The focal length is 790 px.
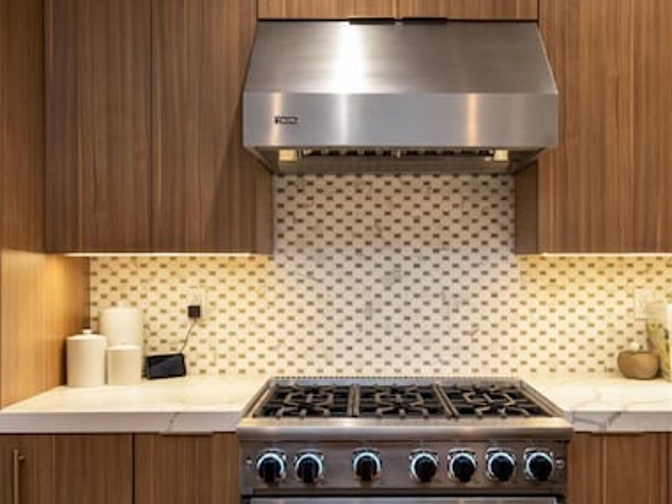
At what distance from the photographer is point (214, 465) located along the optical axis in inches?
87.8

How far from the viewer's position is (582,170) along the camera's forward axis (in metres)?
2.49

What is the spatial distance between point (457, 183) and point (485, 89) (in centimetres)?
61

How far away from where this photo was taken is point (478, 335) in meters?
2.88

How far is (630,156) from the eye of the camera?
248cm

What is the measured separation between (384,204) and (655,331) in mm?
1063

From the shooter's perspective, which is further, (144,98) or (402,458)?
(144,98)

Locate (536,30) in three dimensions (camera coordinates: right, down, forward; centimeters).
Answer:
(64, -70, 250)

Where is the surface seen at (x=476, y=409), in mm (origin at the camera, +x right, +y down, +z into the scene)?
(412, 461, 2301)

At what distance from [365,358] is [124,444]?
0.97m

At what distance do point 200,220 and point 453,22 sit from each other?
1.03 metres

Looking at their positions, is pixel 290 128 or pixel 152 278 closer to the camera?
pixel 290 128

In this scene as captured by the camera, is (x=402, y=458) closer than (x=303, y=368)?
Yes

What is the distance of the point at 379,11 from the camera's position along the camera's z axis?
254 cm

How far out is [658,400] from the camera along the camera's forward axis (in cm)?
230

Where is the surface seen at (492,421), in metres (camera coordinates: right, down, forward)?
(0.43, 0.47, 2.15)

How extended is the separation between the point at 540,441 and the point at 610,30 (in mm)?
1313

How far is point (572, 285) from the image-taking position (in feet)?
9.38

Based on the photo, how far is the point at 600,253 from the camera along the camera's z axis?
250 cm

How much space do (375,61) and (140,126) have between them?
77 centimetres

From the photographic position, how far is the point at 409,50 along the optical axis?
2.46m
